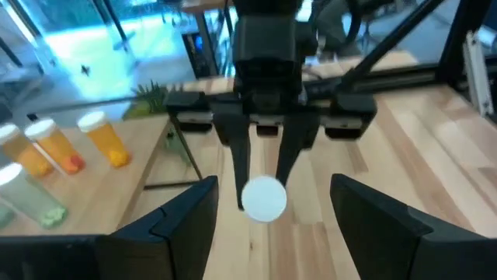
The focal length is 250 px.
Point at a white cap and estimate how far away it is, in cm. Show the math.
Pixel: (262, 193)
Endpoints: (264, 176), (264, 222)
Apparent size = 222 - 176 = 46 px
True size ≈ 2.7 cm
Depth = focal length × true size / apparent size = 250 × 2.7 / 46 = 14.7 cm
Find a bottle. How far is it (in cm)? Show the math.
Pixel: (43, 132)
Endpoints: (48, 155), (65, 137)
Apparent size = √((65 - 48)² + (155 - 137)²) = 25 px
True size ≈ 2.5 cm
Depth = focal length × true size / apparent size = 250 × 2.5 / 25 = 25.0 cm
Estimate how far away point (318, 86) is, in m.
0.572
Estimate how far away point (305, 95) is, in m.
0.556
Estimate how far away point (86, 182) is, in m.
0.268
